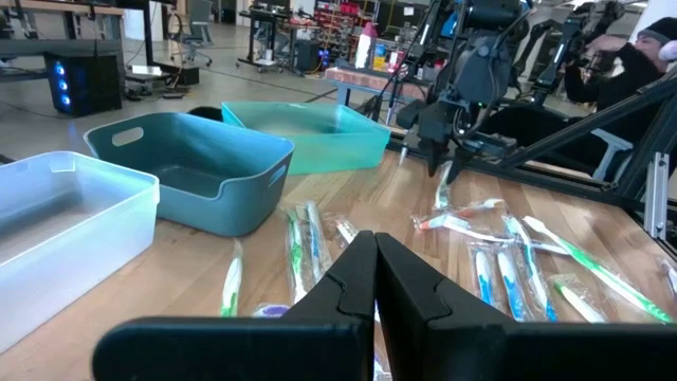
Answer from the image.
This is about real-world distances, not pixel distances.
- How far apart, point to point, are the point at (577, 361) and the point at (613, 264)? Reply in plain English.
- The direct distance between the point at (577, 361) and the point at (613, 264) works out to 53.7 centimeters.
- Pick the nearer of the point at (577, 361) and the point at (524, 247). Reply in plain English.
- Between the point at (577, 361) and the point at (524, 247), the one more in the foreground is the point at (577, 361).
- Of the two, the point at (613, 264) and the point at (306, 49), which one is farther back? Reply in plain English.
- Comparing the point at (613, 264) with the point at (306, 49), the object at greater depth is the point at (306, 49).
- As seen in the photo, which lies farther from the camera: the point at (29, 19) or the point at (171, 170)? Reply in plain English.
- In terms of distance to the camera, between the point at (29, 19) and the point at (171, 170) the larger belongs to the point at (29, 19).
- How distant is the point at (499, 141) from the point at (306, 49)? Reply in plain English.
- The vector from the point at (306, 49) to the point at (499, 141) has a length of 495.0 centimeters.
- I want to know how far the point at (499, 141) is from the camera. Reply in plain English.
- Relative to the camera, the point at (499, 141) sits at a depth of 48.9 centimeters.
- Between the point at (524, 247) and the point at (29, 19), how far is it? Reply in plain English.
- In the real scene, the point at (29, 19) and the point at (524, 247) are separated by 419.4 centimeters, point to point.
